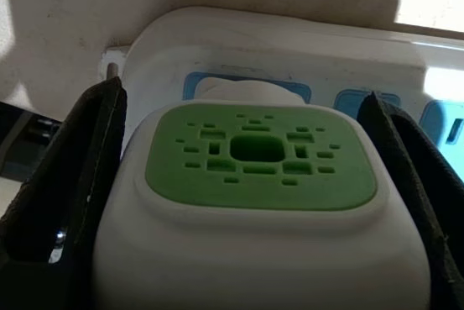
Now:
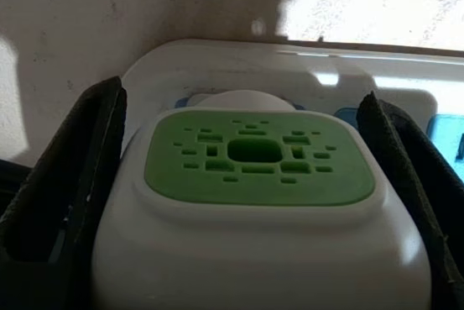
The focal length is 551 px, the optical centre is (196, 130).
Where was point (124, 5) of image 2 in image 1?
out of view
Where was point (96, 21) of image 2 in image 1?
out of view
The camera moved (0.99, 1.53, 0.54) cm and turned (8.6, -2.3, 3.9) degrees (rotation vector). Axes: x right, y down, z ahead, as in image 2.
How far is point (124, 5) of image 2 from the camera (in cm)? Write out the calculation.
In image 1: out of view, so can't triangulate
Depth ≈ 16.6 cm
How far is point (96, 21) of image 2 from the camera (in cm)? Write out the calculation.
In image 1: out of view, so can't triangulate
Depth ≈ 16.8 cm
